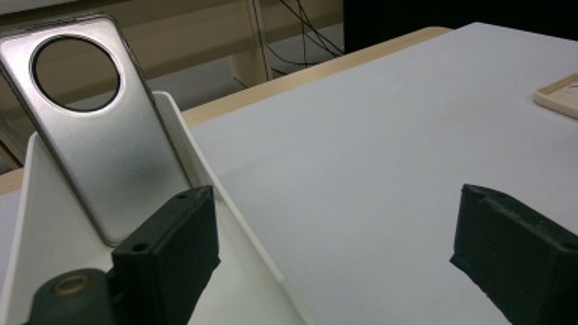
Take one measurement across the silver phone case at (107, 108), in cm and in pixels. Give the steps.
Physical size ≈ 7.9 cm
Opposite edges: (47, 144), (146, 86)
Size in pixels = sqrt((146 - 47)^2 + (144 - 86)^2) = 115 px
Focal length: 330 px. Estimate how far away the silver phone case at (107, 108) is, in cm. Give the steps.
Depth = focal length * physical size / size in pixels = 330 * 7.9 / 115 = 22.7 cm
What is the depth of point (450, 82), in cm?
43.3
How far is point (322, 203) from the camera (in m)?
0.282
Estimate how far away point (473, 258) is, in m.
0.092
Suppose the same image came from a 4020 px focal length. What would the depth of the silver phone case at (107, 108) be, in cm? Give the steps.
Depth = focal length * physical size / size in pixels = 4020 * 7.9 / 115 = 276.2 cm
